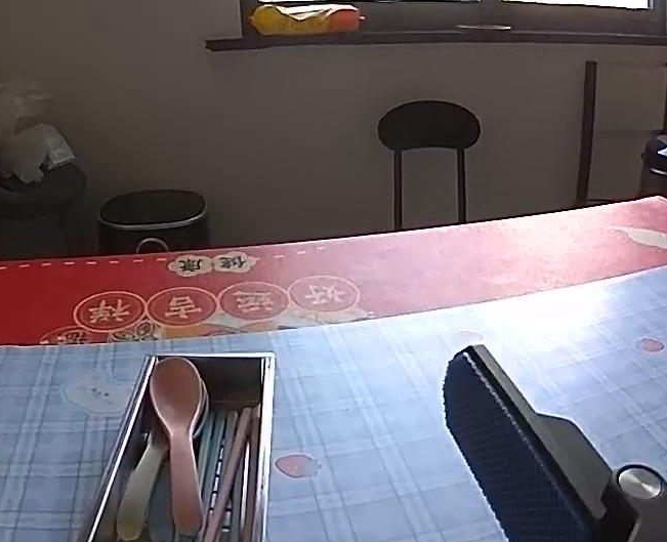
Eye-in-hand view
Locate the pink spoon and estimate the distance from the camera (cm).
178,419, 41.2 cm

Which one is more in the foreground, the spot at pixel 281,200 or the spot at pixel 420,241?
the spot at pixel 420,241

